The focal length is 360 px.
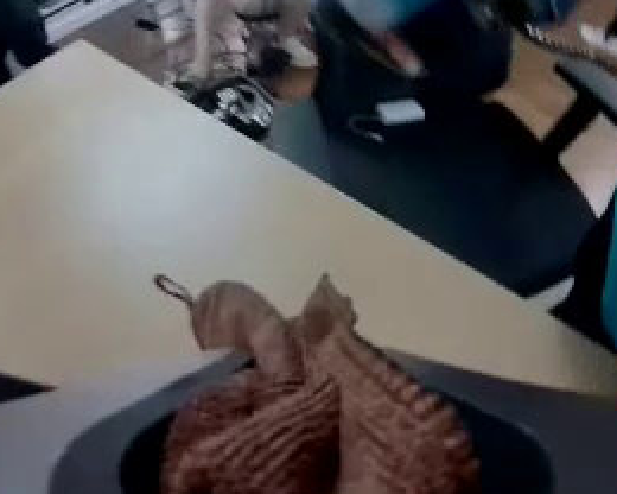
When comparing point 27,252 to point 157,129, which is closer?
point 27,252

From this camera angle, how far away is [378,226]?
26.4 cm

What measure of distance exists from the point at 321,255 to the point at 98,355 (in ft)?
0.558

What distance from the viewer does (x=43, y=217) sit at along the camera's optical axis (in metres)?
0.291

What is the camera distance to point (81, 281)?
254mm

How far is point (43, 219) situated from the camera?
0.290m

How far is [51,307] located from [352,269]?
23.0 centimetres

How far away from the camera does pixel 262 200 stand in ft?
0.933

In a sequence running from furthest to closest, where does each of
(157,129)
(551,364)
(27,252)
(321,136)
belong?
(321,136), (157,129), (27,252), (551,364)

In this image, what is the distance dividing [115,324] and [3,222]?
0.193m

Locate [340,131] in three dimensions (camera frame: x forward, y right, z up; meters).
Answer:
(0.718, 0.069, 0.237)

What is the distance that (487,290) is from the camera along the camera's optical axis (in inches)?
9.19

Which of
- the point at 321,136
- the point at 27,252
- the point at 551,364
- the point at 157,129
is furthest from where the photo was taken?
the point at 321,136

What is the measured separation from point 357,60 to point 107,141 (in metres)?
0.496

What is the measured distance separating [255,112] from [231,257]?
1.186 metres

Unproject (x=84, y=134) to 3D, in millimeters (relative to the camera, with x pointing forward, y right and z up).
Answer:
(351, -257, 122)

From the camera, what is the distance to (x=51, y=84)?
42.6 centimetres

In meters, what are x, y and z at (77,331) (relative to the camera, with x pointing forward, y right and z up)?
(0.233, -0.165, -0.066)

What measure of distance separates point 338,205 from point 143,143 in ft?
0.698

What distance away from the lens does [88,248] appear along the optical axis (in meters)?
0.270

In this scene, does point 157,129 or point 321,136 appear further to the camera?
point 321,136

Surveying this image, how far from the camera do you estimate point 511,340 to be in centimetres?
21.4

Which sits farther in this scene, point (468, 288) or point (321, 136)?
point (321, 136)
